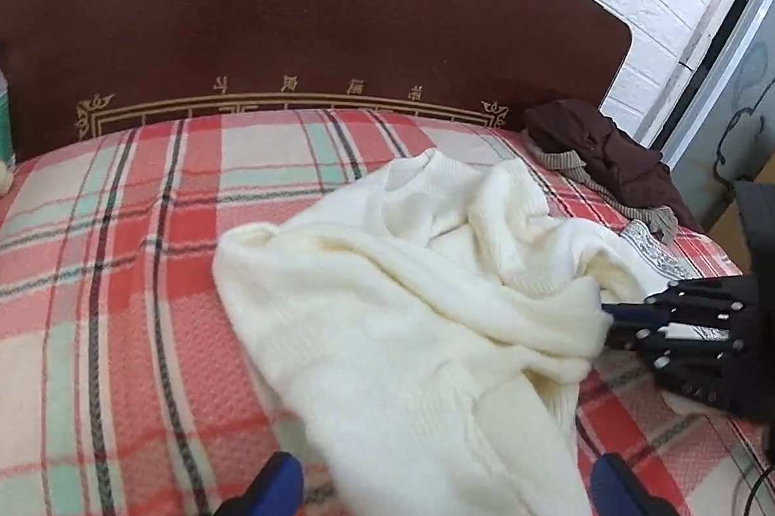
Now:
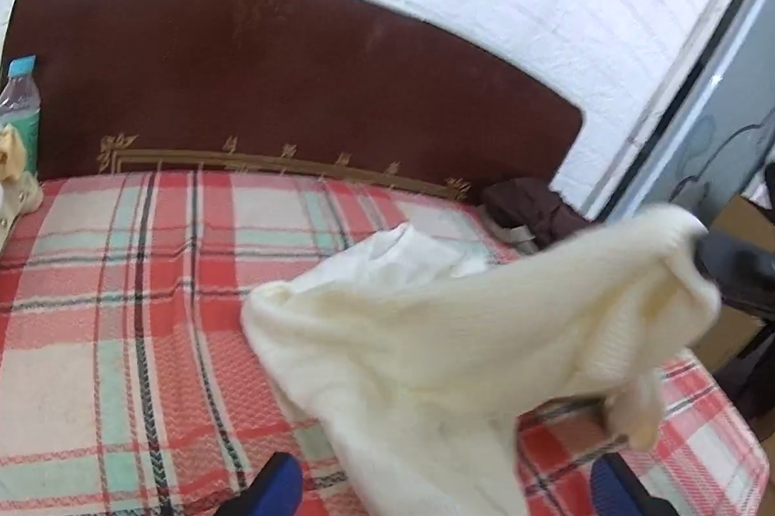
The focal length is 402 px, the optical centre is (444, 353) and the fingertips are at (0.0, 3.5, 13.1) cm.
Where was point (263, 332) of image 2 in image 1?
[237, 290]
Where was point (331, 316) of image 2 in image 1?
[325, 261]
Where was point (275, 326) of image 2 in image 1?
[252, 280]
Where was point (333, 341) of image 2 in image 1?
[325, 297]
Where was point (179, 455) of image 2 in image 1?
[128, 466]
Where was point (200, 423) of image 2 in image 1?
[149, 424]
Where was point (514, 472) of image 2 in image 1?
[574, 466]
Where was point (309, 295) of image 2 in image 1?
[297, 236]
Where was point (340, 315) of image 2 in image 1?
[336, 259]
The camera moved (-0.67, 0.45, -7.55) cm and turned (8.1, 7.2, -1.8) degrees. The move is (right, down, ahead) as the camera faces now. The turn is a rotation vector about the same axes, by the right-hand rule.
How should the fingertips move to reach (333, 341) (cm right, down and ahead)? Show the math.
In image 1: (325, 297)
Lens distortion: small
Without the rotation = (325, 297) rotated by (-8.1, -7.2, 1.8) degrees = (270, 348)
Disparity in x = 270 − 333 = -63 px
Pixels from centre = 270 − 444 = -174 px
Depth = (focal length × move right − pixels from centre × move ahead) / disparity = (402 × (-0.67) − (-174) × (-7.55)) / (-63) = (-269.34 − 1313.7) / (-63) = -1583.04 / (-63) = 25.1 cm
Right of the camera ≈ -7.1 cm
Down from the camera ≈ -0.7 cm
From the fingertips = (right, down, depth) − fingertips = (-7.1, -0.7, 25.1) − (0.0, 3.5, 13.1) = (-7.1, -4.2, 12.0) cm
Is that point where the fingertips would close? no
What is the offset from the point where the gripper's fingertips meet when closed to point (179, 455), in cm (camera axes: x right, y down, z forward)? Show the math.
In image 1: (128, 466)
Lens distortion: too large to triangulate
Depth by eye ≈ 17.4 cm
Right of the camera ≈ -14.0 cm
Down from the camera ≈ 5.4 cm
From the fingertips = (right, down, depth) − fingertips = (-14.0, 5.4, 17.4) − (0.0, 3.5, 13.1) = (-14.0, 1.9, 4.3) cm
Is that point where the fingertips would close? no
